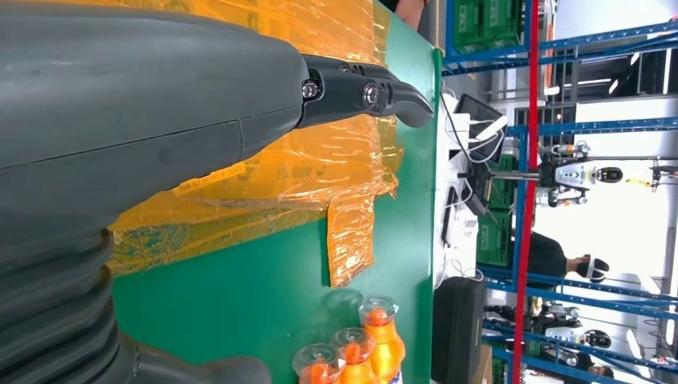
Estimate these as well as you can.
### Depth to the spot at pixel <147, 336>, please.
26.4 centimetres

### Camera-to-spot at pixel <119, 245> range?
24.4 centimetres

